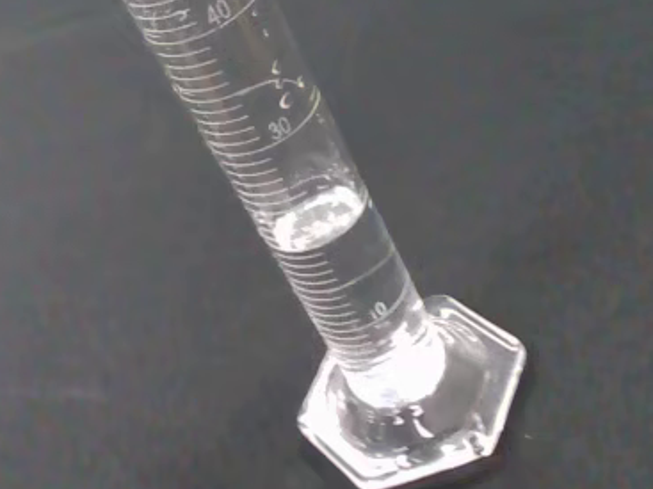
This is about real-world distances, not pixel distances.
Straight-line distance, the point at (66, 40) to the point at (24, 475): 11 inches.
The distance of the point at (128, 232) from the point at (155, 304) is about 2 inches.
The picture puts the point at (66, 40) at a depth of 21 inches.
The estimated depth of the point at (155, 304) from the camera is 14 inches.
Looking through the camera, the point at (68, 296) is about 15 inches away.
